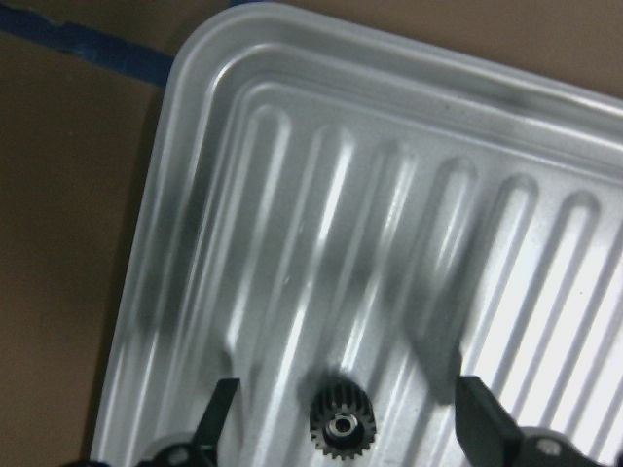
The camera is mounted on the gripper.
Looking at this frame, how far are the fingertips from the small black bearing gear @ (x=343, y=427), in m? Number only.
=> 0.013
